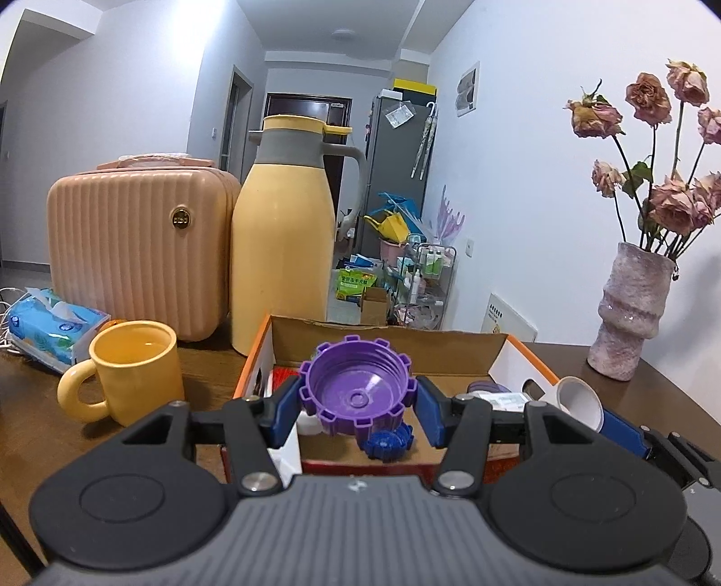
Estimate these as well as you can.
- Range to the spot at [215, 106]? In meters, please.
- Roughly 2.520 m.
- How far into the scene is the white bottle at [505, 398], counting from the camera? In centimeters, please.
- Roughly 29.5 cm.
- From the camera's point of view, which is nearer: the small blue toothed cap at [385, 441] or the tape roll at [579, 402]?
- The tape roll.
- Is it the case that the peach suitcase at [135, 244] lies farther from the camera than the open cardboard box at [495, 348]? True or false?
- False.
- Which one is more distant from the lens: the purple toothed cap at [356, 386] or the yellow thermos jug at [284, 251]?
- The yellow thermos jug.
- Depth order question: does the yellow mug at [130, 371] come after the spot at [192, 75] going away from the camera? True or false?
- False.
